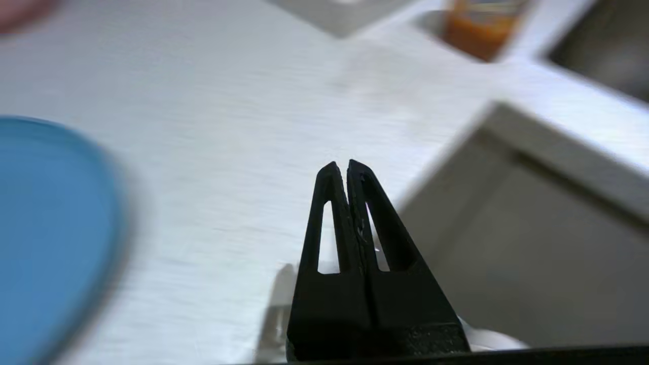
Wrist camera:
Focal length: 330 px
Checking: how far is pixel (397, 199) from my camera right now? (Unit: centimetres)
21.4 cm.
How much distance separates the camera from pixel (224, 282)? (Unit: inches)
6.9 in.
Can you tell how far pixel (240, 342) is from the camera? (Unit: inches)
6.2 in.
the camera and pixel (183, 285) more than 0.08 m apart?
Yes.
